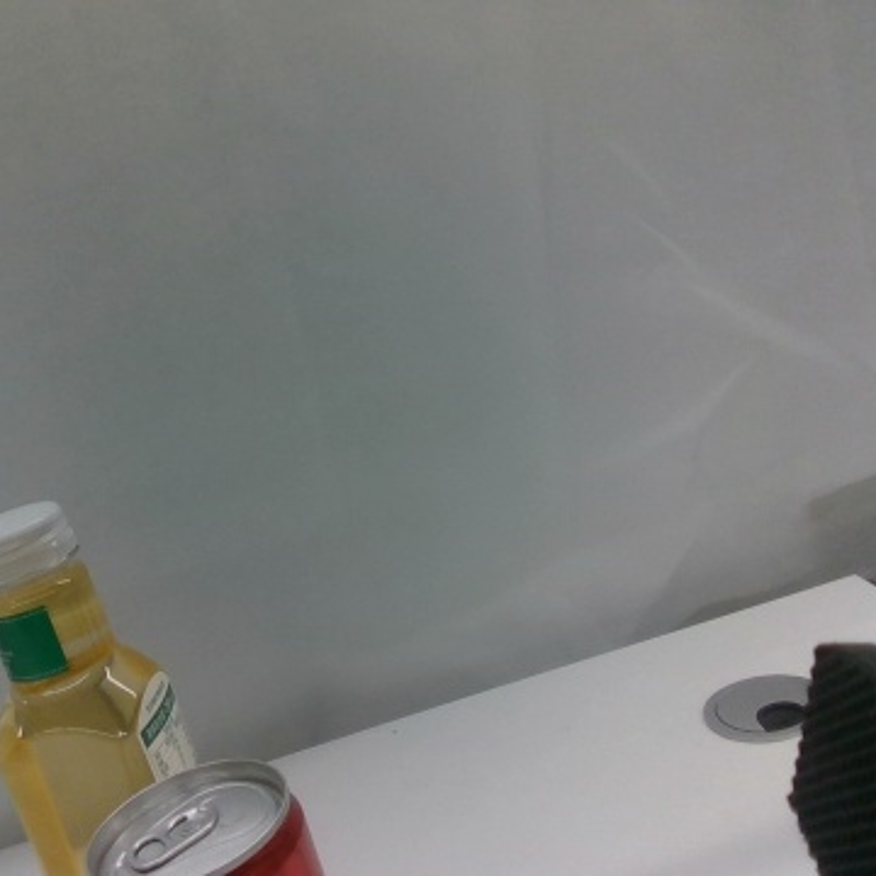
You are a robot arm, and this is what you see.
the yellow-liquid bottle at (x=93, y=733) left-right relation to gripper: left
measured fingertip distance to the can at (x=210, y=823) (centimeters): 17.1
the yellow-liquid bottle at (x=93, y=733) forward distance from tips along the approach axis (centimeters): 24.4
